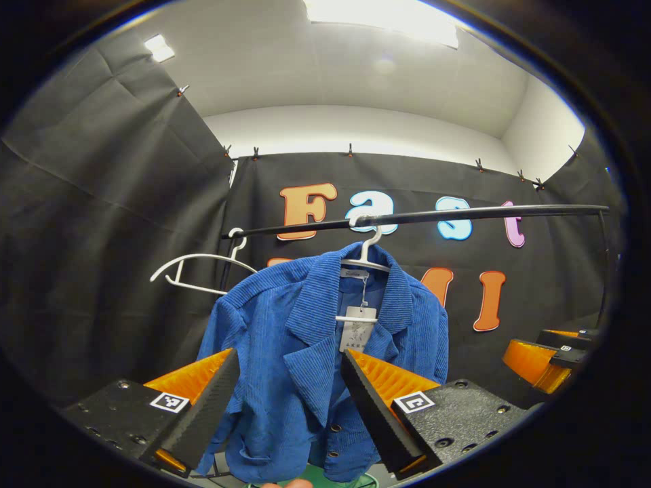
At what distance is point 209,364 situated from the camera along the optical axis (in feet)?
0.34

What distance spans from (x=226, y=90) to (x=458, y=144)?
2.61 metres

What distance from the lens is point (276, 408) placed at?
0.718ft

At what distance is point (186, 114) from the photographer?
67.8 cm

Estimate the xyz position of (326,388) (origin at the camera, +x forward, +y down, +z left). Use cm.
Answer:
(25.3, 23.8, -1.1)

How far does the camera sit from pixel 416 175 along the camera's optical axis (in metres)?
1.02

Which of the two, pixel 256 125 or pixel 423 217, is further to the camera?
pixel 256 125

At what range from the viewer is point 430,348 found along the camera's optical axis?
0.943ft

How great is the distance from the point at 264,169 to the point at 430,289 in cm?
111.0

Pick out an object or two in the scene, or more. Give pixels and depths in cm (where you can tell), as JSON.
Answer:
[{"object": "black rail", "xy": [471, 213], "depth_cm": 27.3}, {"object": "white hanger", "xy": [365, 262]}, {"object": "paper tag", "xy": [357, 329], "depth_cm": 32.8}, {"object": "blue corduroy jacket", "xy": [295, 353], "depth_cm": 25.4}]

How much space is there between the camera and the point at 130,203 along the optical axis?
19.01 inches

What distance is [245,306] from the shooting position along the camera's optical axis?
0.27 m

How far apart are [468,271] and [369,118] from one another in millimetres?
2102

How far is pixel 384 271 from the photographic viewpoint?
0.34m

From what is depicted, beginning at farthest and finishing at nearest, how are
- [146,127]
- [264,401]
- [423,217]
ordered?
[146,127], [423,217], [264,401]

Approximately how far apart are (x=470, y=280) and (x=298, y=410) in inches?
34.40

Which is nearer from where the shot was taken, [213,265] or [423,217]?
[423,217]

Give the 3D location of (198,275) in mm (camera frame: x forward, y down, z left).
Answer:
(860, 166, 577)
